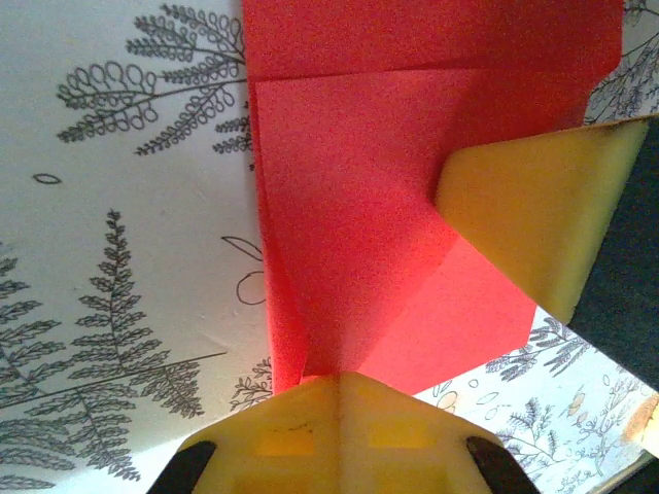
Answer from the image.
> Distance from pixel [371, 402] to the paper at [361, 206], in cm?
4.0
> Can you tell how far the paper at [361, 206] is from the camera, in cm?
8.7
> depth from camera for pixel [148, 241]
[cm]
7.0
